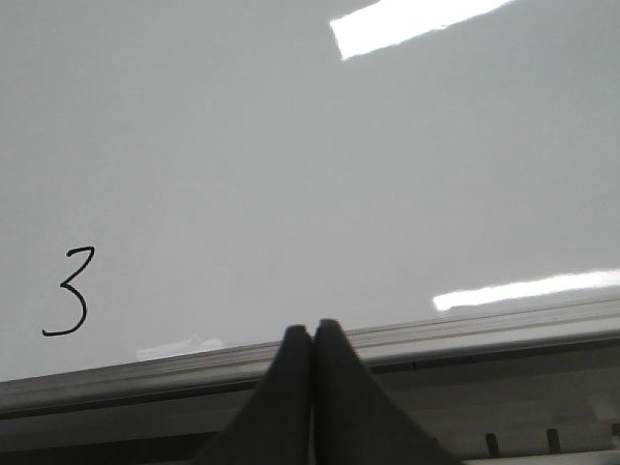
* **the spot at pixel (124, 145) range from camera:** 14.6 in.
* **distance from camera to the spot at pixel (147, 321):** 13.7 in.
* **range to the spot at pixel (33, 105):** 15.9 in.
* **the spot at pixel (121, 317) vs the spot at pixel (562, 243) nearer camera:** The spot at pixel (562, 243).
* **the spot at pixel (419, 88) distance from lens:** 11.9 in.
